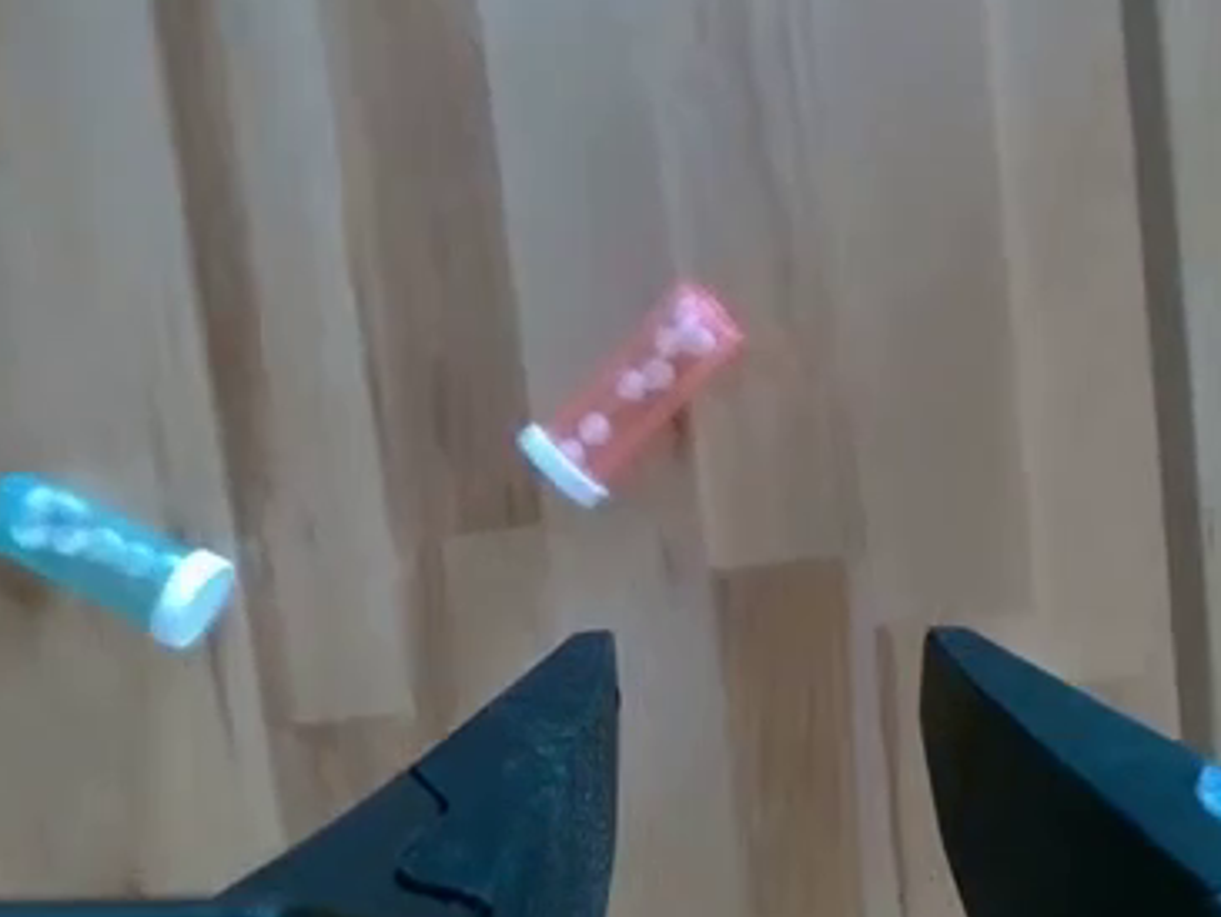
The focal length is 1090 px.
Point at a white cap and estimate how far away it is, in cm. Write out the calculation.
Pixel: (199, 587)
Edge pixels: (164, 645), (217, 556)
Size in the image = √((217 - 164)² + (645 - 556)²) = 104 px
Actual size ≈ 2.8 cm
Distance = focal length · actual size / size in the image = 1090 · 2.8 / 104 = 29.3 cm
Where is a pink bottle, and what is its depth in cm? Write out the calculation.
Pixel: (583, 446)
Edge pixels: (550, 480), (720, 309)
Size in the image = √((720 - 550)² + (480 - 309)²) = 241 px
Actual size ≈ 6.4 cm
Distance = focal length · actual size / size in the image = 1090 · 6.4 / 241 = 28.9 cm
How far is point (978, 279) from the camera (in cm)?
29.0
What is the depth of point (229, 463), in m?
0.299
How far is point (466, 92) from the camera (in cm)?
28.7
